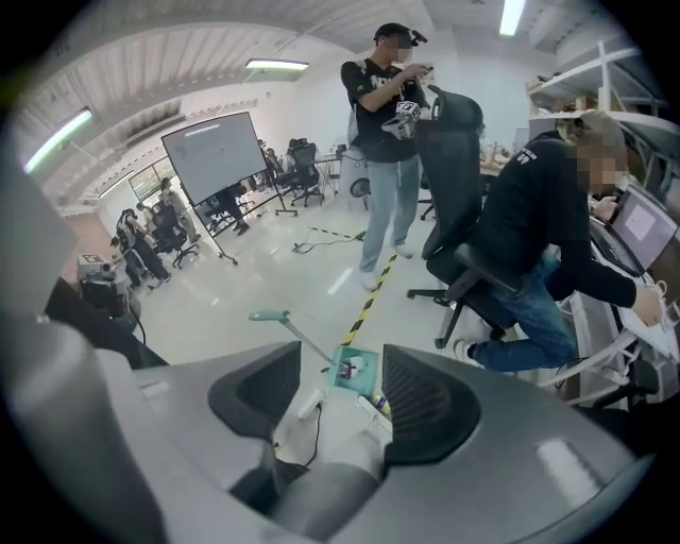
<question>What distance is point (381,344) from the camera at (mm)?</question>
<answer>903 mm or so.</answer>
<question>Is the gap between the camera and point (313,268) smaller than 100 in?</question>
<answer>yes</answer>
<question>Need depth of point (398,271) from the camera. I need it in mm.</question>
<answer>1294 mm, roughly.</answer>
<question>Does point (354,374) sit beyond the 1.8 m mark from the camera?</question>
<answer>no</answer>
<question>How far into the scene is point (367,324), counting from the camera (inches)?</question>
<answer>Estimated at 40.0 in.</answer>
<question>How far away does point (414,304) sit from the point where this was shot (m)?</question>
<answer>It's about 1.051 m away.</answer>
